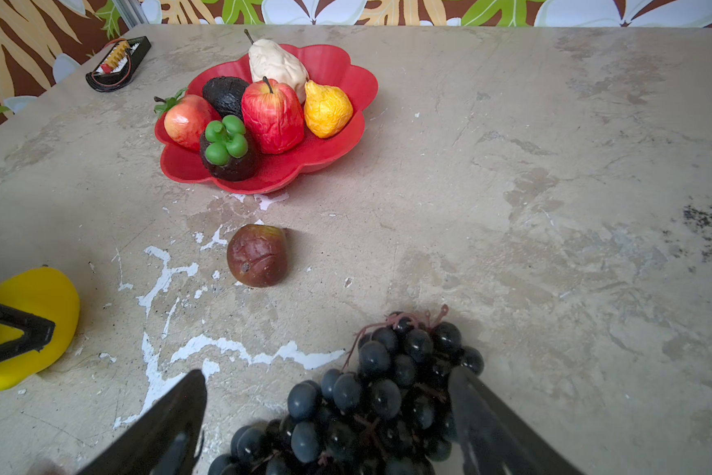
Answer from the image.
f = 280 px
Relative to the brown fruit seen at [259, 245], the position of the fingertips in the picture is lower.
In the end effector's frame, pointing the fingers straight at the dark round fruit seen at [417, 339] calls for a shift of 5.8 centimeters right and 4.5 centimeters down.
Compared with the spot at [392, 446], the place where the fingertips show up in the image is higher.
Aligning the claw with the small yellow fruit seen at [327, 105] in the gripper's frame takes 0.6 centimeters right and 6.3 centimeters up.
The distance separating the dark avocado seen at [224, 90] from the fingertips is 33.4 centimeters.
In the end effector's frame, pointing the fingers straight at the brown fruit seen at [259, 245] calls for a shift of 5.0 centimeters left and 2.2 centimeters down.
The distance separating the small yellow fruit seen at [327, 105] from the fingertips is 27.1 centimeters.
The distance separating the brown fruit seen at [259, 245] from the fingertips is 13.9 centimeters.
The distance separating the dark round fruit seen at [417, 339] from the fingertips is 9.5 centimeters.
